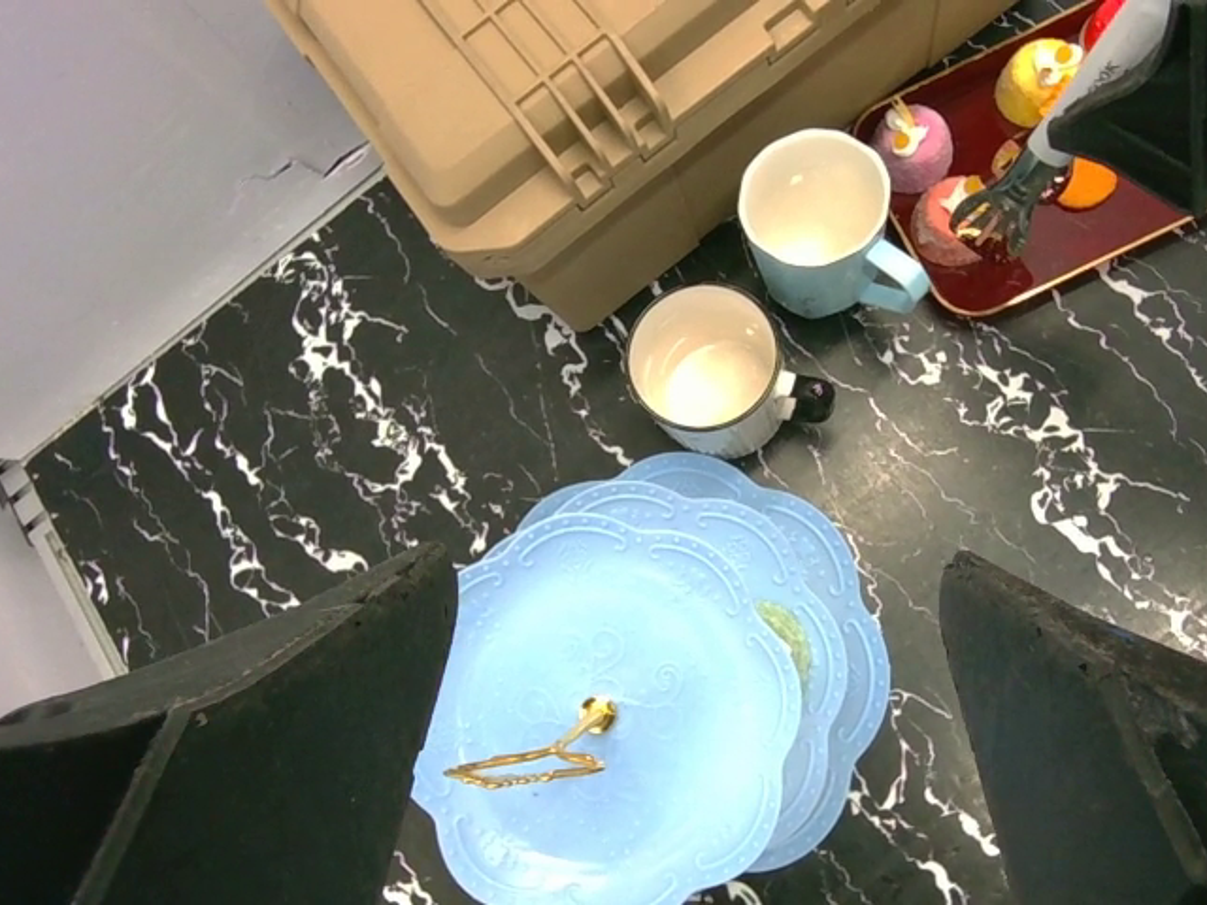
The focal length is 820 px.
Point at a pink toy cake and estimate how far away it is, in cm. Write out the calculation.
Position in the image: (913, 146)
Opposite edges: (894, 102), (933, 183)
Apparent size = √((933 − 894)² + (183 − 102)²) = 90 px
True size ≈ 5.8 cm
Depth = focal length × true size ÷ apparent size = 820 × 5.8 ÷ 90 = 52.8 cm
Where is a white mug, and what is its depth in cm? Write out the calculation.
Position in the image: (719, 394)
Opposite edges: (664, 426), (773, 330)
Apparent size = √((773 − 664)² + (426 − 330)²) = 145 px
True size ≈ 8.0 cm
Depth = focal length × true size ÷ apparent size = 820 × 8.0 ÷ 145 = 45.2 cm
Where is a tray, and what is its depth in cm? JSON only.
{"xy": [1074, 240], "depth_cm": 52.7}
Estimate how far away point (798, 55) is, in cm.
40.8
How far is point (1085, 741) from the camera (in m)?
0.09
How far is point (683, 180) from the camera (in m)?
0.47
